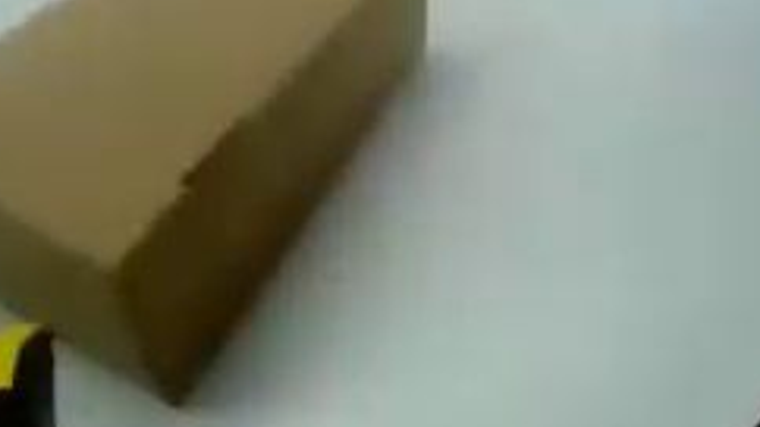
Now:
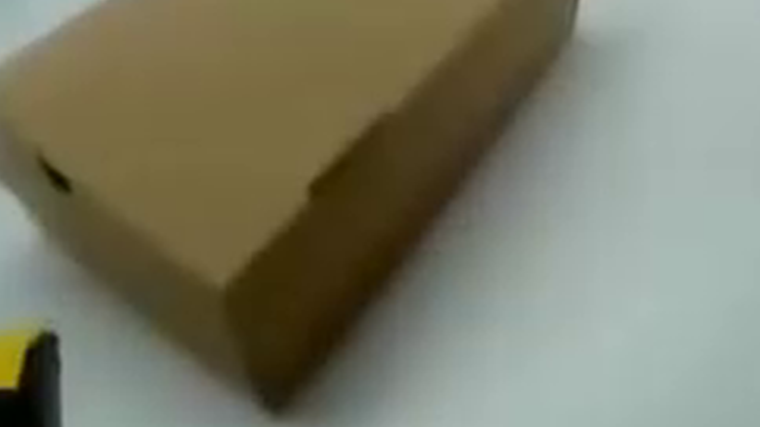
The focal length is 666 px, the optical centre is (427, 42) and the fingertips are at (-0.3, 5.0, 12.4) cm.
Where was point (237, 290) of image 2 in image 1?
[128, 273]
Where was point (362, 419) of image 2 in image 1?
[257, 407]
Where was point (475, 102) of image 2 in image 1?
[333, 112]
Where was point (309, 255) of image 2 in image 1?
[189, 246]
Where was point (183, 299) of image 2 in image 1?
[81, 302]
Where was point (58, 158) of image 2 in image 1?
out of view
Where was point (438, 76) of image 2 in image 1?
[293, 84]
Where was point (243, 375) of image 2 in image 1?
[143, 370]
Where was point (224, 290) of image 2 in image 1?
[117, 273]
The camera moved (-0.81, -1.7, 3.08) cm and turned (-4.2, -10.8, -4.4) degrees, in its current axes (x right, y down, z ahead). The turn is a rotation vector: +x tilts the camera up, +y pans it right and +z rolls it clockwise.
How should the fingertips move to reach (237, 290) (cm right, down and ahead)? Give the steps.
In image 1: (128, 273)
Lens distortion: significant, but it mostly cancels in the depth
Without the rotation = (128, 273) rotated by (4.2, 10.8, 4.4) degrees = (260, 190)
Shift in y = 190 − 290 = -100 px
Pixels from centre = 190 − 42 = 148 px
Depth = (focal length × move down − pixels from centre × move ahead) ÷ shift = (666 × (-1.7) − 148 × 3.08) ÷ (-100) = (-1132.2 − 455.84) ÷ (-100) = -1588.04 ÷ (-100) = 15.9 cm
Right of the camera ≈ -4.9 cm
Down from the camera ≈ 6.4 cm
From the fingertips = (right, down, depth) − fingertips = (-4.9, 6.4, 15.9) − (-0.3, 5.0, 12.4) = (-4.6, 1.4, 3.5) cm
Is that point where the fingertips would close? no
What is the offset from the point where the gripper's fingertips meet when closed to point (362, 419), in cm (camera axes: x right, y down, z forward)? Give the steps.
In image 1: (257, 407)
Lens distortion: significant, but it mostly cancels in the depth
Without the rotation = (257, 407) rotated by (4.2, 10.8, 4.4) degrees = (366, 327)
Shift in y = 327 − 419 = -92 px
Pixels from centre = 327 − 42 = 285 px
Depth = (focal length × move down − pixels from centre × move ahead) ÷ shift = (666 × (-1.7) − 285 × 3.08) ÷ (-92) = (-1132.2 − 877.8) ÷ (-92) = -2010 ÷ (-92) = 21.8 cm
Right of the camera ≈ -2.4 cm
Down from the camera ≈ 14.0 cm
From the fingertips = (right, down, depth) − fingertips = (-2.4, 14.0, 21.8) − (-0.3, 5.0, 12.4) = (-2.1, 9.0, 9.4) cm
Is that point where the fingertips would close? no
